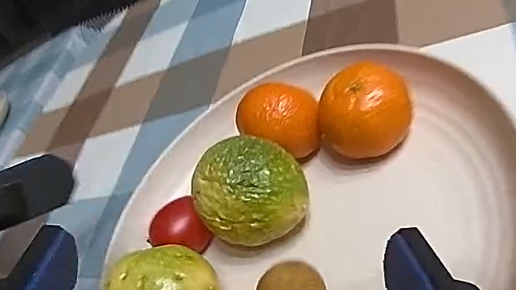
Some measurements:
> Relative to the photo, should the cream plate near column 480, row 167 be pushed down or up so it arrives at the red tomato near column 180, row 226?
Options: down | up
down
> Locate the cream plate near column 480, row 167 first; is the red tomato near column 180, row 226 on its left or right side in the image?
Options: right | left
left
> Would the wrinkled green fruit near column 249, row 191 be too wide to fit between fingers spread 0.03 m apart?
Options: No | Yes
Yes
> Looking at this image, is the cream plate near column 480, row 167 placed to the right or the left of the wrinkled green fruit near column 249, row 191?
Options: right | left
right
